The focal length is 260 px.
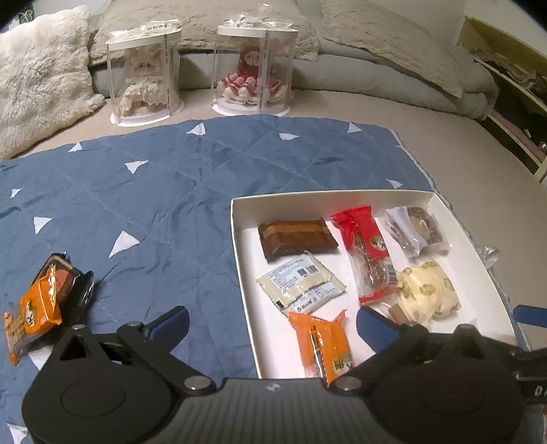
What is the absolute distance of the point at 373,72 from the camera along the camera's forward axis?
2.473 ft

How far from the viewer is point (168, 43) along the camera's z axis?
0.423m

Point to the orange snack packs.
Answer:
(40, 307)

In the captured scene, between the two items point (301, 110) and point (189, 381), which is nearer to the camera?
point (189, 381)

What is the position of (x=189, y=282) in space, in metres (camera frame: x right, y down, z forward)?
(-0.091, 0.064, 0.260)

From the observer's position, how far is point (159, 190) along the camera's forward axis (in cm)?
34.0

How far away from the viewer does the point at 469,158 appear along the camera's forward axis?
0.638 meters

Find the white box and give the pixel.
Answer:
[239, 259]

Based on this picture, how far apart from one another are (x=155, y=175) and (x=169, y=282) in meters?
0.185

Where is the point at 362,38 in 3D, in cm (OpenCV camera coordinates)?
(30.5, -65.7, 68.4)

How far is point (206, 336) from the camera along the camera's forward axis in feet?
0.732

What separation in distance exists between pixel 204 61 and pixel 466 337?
2.606ft

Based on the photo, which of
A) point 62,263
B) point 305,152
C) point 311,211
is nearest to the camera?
point 62,263

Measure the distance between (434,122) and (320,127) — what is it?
0.613 meters

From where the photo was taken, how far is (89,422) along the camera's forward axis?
0.032 m

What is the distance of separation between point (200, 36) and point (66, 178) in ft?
1.742

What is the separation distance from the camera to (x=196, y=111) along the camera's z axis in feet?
1.869

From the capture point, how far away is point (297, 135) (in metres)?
0.467

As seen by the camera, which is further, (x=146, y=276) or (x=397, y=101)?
(x=397, y=101)
